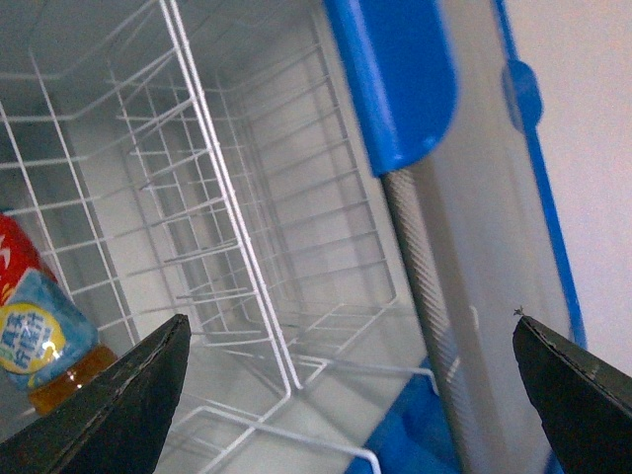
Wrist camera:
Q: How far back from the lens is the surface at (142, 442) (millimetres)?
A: 79 millimetres
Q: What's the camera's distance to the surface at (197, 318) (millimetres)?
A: 517 millimetres
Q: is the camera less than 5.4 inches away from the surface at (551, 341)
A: yes
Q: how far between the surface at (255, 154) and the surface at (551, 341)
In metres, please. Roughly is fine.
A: 0.51 metres
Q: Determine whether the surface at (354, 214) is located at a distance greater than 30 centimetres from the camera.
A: yes
